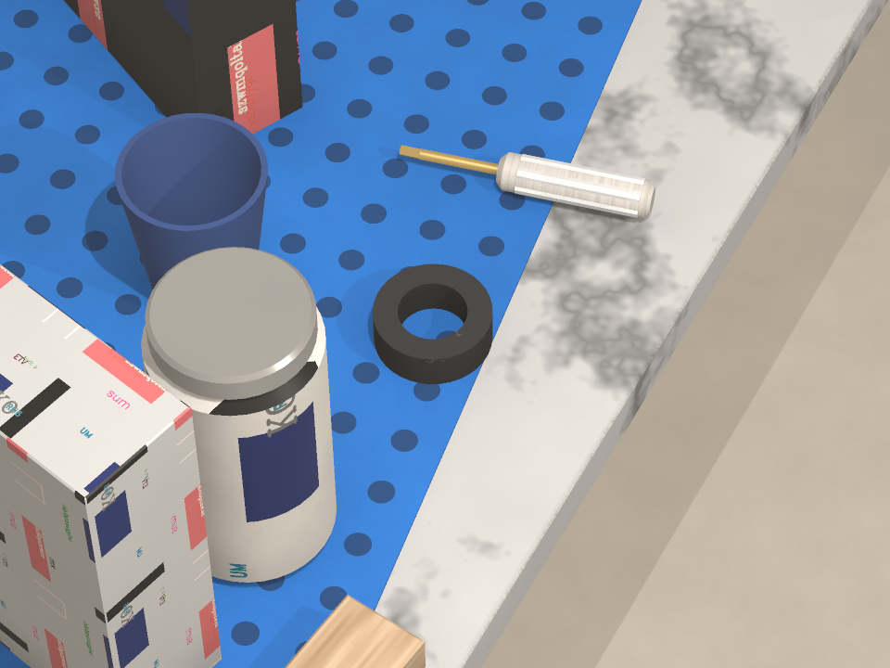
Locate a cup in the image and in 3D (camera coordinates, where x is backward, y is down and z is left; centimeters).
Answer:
(191, 188), at (-153.0, -6.7, 11.7)

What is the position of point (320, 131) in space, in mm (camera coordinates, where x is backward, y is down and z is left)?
(-1600, -98, 60)

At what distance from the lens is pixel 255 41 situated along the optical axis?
154.9 centimetres

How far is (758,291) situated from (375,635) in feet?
3.26

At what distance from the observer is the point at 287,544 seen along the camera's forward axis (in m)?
1.42

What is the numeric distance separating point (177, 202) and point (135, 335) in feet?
0.21

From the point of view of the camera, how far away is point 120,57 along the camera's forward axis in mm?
1619

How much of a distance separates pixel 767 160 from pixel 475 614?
0.960ft

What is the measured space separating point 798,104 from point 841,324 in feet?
2.42

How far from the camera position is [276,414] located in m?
1.34

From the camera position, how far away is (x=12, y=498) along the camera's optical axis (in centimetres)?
130.1

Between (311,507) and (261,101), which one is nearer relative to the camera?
(311,507)

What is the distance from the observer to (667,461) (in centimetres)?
226.2

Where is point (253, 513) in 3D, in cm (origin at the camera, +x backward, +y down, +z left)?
(-139.5, 7.6, 8.1)

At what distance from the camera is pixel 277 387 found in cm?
133.7

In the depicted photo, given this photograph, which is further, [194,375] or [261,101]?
[261,101]

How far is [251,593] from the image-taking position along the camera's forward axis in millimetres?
1441

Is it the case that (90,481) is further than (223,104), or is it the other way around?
(223,104)
